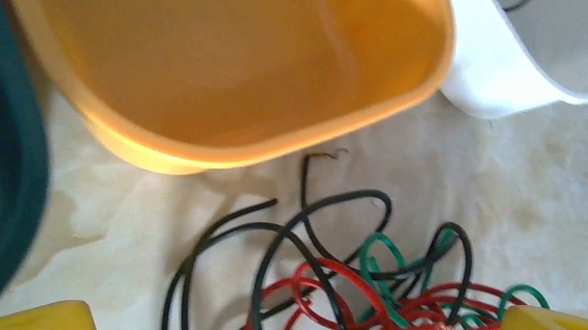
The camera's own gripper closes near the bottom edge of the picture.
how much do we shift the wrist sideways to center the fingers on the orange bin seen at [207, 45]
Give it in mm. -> Left 42 mm.
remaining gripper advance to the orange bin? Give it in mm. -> Approximately 131 mm.
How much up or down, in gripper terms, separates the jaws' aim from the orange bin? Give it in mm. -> Up 43 mm.
